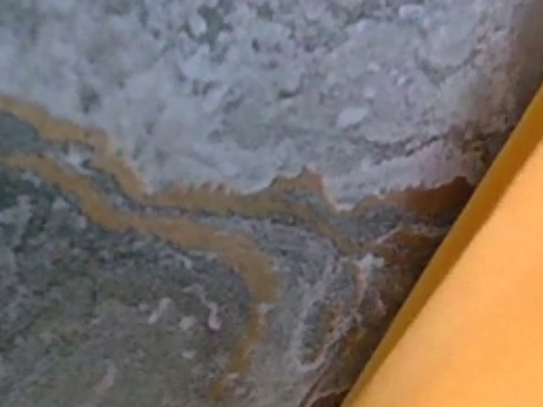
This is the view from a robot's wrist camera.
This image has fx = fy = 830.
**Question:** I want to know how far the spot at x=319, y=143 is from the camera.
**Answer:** about 6.8 cm

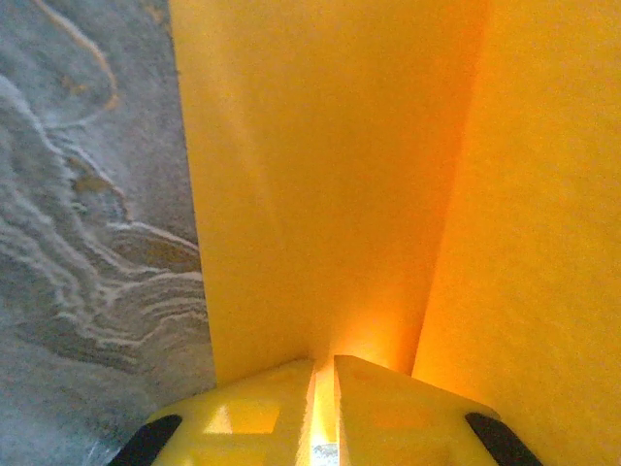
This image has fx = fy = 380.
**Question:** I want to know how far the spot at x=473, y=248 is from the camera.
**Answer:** about 7.2 cm

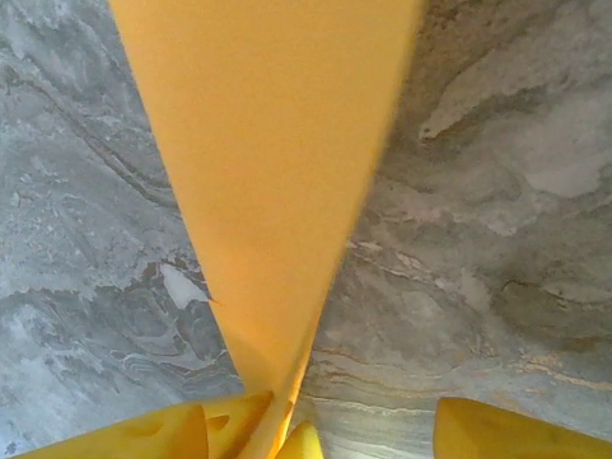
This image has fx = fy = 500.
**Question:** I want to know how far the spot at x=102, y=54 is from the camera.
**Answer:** about 13.3 cm

